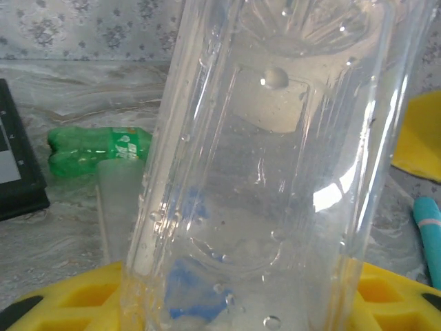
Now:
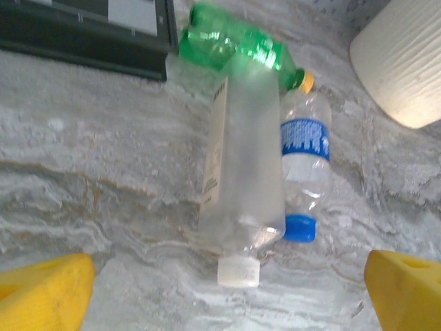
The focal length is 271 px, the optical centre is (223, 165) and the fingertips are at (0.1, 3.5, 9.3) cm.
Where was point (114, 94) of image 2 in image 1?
[2, 242]
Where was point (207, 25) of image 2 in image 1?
[65, 146]
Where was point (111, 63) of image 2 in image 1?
out of view
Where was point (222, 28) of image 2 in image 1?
[79, 143]
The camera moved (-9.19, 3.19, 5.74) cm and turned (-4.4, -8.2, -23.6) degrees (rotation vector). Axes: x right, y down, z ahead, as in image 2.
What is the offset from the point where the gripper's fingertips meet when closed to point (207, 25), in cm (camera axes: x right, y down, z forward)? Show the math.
In image 1: (65, 146)
Lens distortion: small
With the camera's turn undone = (65, 146) rotated by (4.4, 8.2, 23.6) degrees = (134, 76)
Parallax in x = 134 - 207 = -73 px
Pixels from centre = 134 - 223 = -89 px
Depth = (focal length × move right - pixels from centre × move ahead) / parallax = (271 × (-9.19) - (-89) × 5.74) / (-73) = (-2490.49 - (-510.86)) / (-73) = -1979.63 / (-73) = 27.1 cm
Right of the camera = (x - centre x) × depth / focal length = (207 - 223) × 27.1 / 271 = -1.6 cm
Down from the camera = (y - centre y) × depth / focal length = (25 - 165) × 27.1 / 271 = -14.0 cm
From the fingertips = (right, down, depth) - fingertips = (-1.6, -14.0, 27.1) - (0.1, 3.5, 9.3) = (-1.7, -17.5, 17.8) cm
If I closed now, would that point be between the fingertips? no
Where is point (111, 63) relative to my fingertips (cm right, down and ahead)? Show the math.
In image 1: out of view, so can't triangulate
Depth ≈ 23.9 cm
Right of the camera ≈ -10.0 cm
Down from the camera ≈ -9.1 cm
From the fingertips = (right, down, depth) - fingertips = (-10.0, -9.1, 23.9) - (0.1, 3.5, 9.3) = (-10.1, -12.6, 14.6) cm
If I closed now, would that point be between the fingertips? no
